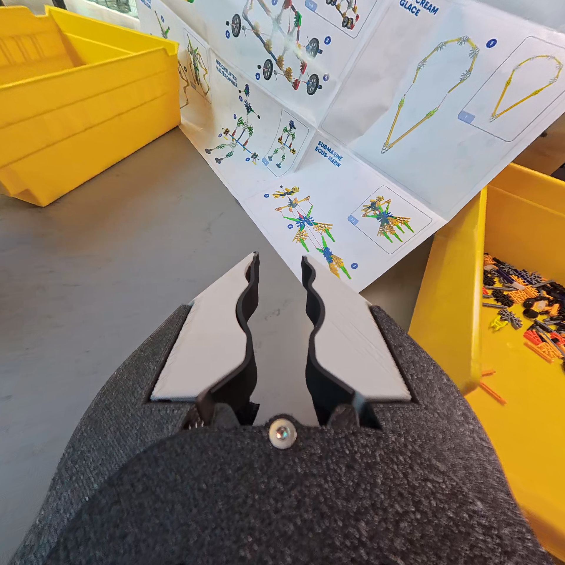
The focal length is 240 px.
Range to the point at (210,110) (metres)?

Somewhere near 0.384 m.

How far does the point at (326,229) lie from the point of view of this shot (metres)?

About 0.271 m.

Give me the depth of the point at (480,284). Report lengths in metres.

Roughly 0.131 m from the viewpoint.

Let me know the depth of the point at (126,229). Report lengths in metres.

Roughly 0.247 m from the viewpoint.

